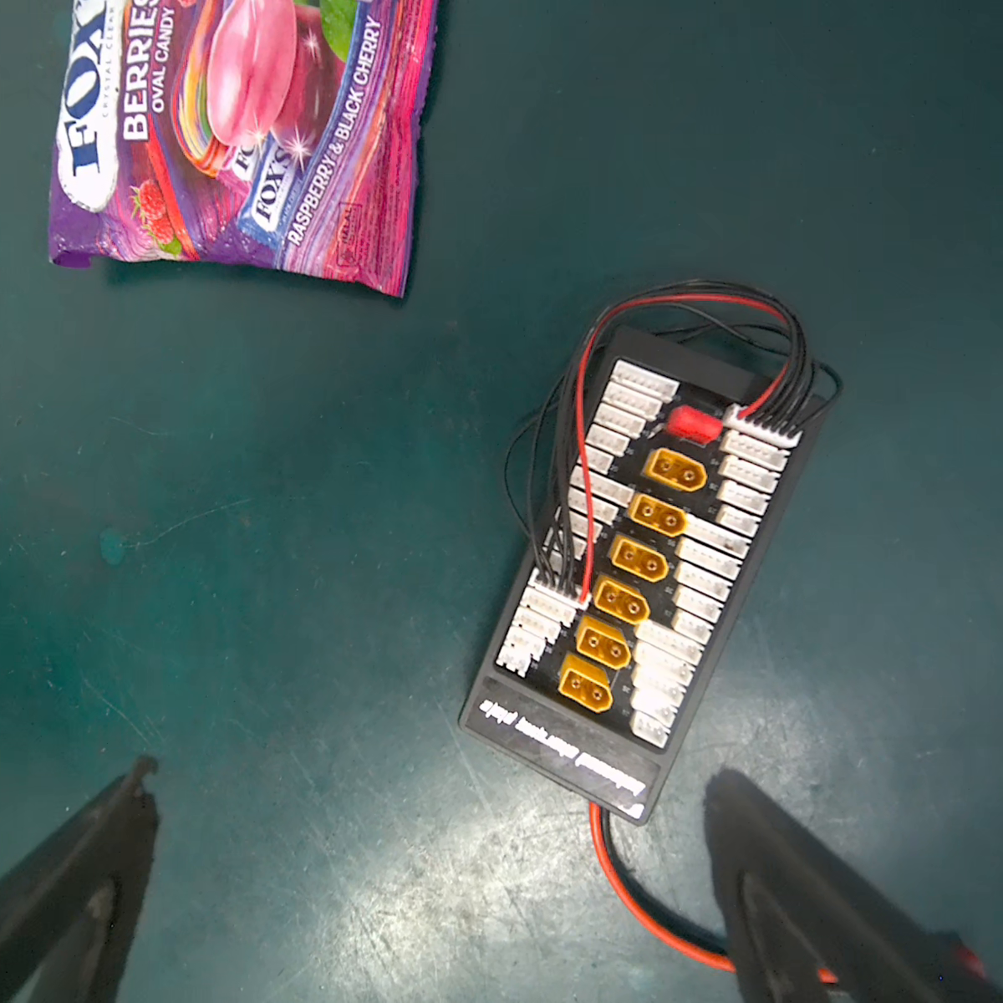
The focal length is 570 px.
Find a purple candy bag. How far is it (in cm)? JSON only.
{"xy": [237, 119], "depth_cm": 20.0}
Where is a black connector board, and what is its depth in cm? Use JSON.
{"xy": [577, 691], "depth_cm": 18.0}
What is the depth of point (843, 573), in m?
0.184
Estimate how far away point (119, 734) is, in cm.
24.4
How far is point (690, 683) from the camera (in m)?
0.178
